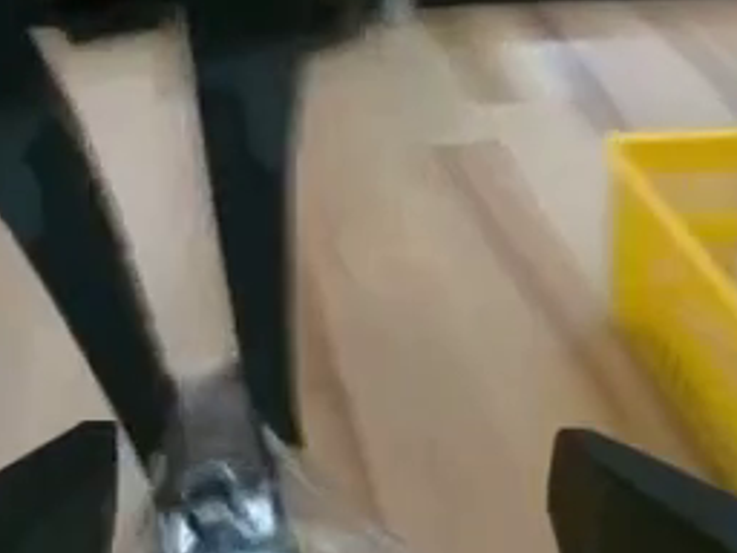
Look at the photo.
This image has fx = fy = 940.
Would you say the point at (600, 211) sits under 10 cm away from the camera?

no

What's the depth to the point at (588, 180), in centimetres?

37.9

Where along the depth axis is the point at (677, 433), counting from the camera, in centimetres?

27.7

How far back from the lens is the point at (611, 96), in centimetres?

43.3

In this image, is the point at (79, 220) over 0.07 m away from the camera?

yes

